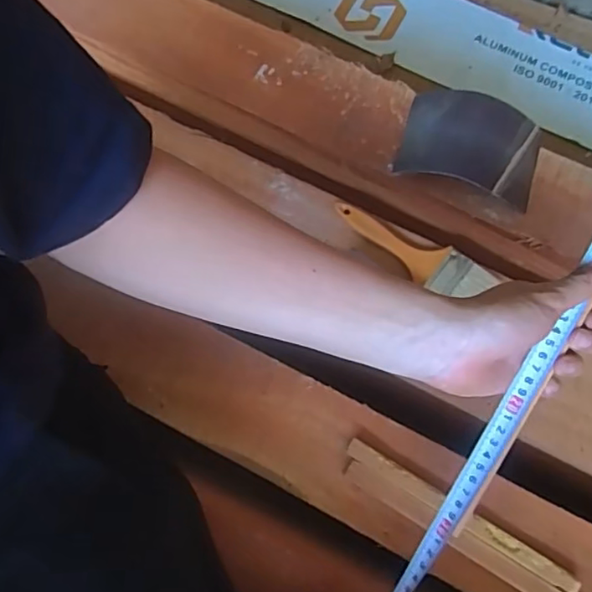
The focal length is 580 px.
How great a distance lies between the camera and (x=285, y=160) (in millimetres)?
677

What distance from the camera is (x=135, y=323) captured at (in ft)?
1.835

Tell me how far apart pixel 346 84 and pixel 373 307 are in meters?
0.372

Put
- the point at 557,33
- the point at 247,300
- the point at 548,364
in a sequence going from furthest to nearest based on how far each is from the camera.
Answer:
the point at 557,33 → the point at 548,364 → the point at 247,300

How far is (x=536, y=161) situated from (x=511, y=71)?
43.7 centimetres

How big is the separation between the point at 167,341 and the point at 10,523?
239 mm

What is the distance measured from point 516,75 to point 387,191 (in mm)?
491

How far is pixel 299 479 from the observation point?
53.0cm

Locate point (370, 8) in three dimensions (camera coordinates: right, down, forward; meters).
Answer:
(0.131, -0.501, 0.996)

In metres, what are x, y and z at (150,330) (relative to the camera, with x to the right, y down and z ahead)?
(-0.135, 0.032, 0.559)

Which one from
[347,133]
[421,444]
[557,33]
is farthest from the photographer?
[557,33]

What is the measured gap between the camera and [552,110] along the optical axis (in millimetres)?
933

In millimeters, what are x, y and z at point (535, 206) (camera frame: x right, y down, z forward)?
(249, -93, 582)

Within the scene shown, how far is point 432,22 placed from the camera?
0.981 metres

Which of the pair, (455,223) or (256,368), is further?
(455,223)

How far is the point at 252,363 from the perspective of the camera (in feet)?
1.813

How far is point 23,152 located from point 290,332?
174mm

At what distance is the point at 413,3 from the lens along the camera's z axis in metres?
0.993

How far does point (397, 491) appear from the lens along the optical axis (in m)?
0.505

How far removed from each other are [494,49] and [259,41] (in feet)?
1.665

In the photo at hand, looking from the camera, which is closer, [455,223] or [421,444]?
[421,444]

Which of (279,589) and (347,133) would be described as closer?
(279,589)

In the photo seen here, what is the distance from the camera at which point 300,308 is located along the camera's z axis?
34.7 cm
